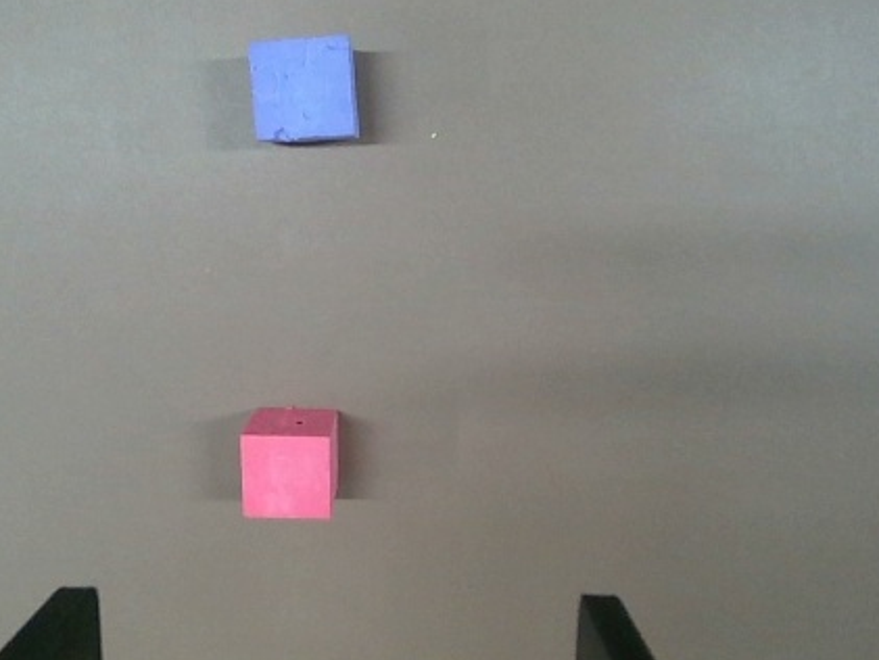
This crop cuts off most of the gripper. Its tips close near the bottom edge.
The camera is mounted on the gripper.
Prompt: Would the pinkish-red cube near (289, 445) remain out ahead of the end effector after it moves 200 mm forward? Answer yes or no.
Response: Yes.

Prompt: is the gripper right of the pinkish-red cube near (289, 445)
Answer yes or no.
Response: Yes.

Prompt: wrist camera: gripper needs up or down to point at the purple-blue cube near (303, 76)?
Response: Up.

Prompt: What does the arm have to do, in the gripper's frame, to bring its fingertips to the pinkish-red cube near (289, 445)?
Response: Left by 58 mm, down by 44 mm, forward by 372 mm.

